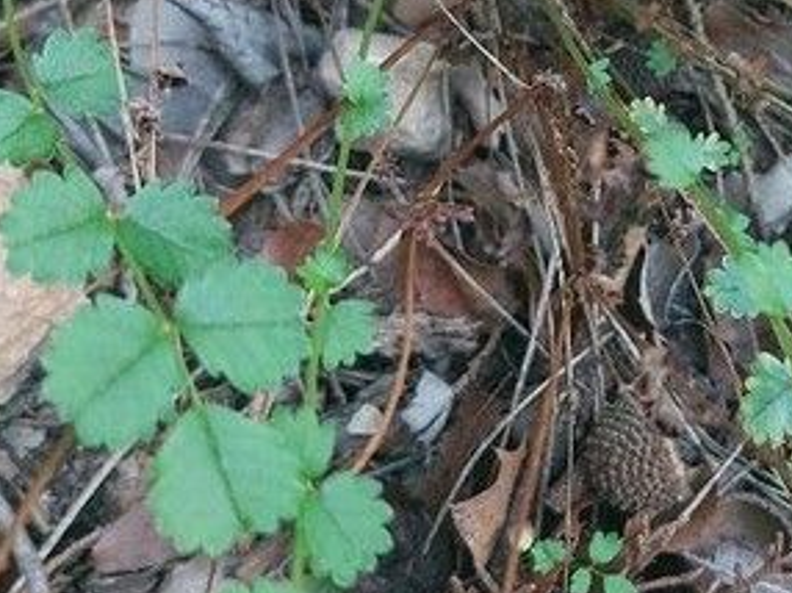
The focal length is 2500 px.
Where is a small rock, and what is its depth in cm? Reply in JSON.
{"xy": [402, 92], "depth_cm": 41.4}
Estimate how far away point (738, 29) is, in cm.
43.1
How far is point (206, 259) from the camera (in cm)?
31.6
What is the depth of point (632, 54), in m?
0.42
